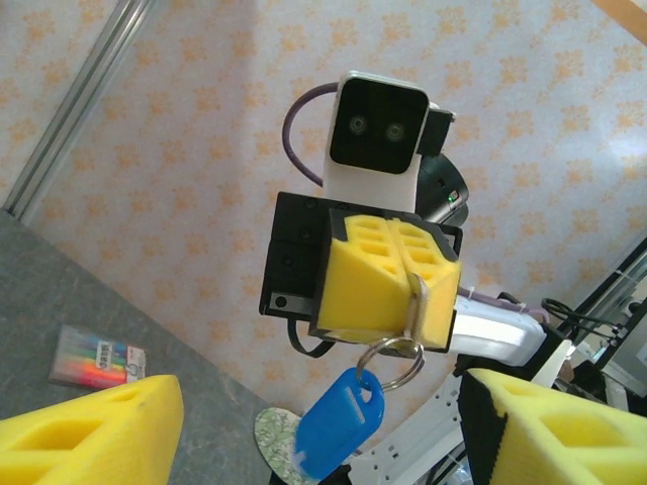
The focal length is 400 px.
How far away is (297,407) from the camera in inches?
33.25

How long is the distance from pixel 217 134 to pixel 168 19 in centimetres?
22.9

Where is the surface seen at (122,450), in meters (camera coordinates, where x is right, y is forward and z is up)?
(-0.034, 0.068, -0.035)

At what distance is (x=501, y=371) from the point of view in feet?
1.41

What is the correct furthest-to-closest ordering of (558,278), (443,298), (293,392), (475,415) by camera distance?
(293,392), (558,278), (443,298), (475,415)

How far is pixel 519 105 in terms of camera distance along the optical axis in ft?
2.36

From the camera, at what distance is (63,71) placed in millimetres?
704

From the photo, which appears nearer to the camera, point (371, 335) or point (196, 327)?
point (371, 335)

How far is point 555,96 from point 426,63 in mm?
241

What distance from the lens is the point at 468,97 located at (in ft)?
2.38

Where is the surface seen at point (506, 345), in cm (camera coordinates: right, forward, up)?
(19.3, 40.4, -10.4)

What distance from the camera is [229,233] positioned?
800mm

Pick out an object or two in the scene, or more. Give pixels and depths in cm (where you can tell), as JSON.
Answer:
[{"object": "thin pale silvery metal key", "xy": [416, 303], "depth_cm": 12.3}, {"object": "smooth blue plastic tag", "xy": [339, 416], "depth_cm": 11.9}, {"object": "silver wire split ring", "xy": [396, 360]}]

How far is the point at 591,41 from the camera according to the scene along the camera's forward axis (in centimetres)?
69.1

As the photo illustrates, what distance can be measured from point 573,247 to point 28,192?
107.6 cm

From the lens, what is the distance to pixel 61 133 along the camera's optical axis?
768 millimetres

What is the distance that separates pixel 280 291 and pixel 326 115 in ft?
1.99

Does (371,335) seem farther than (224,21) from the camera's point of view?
No
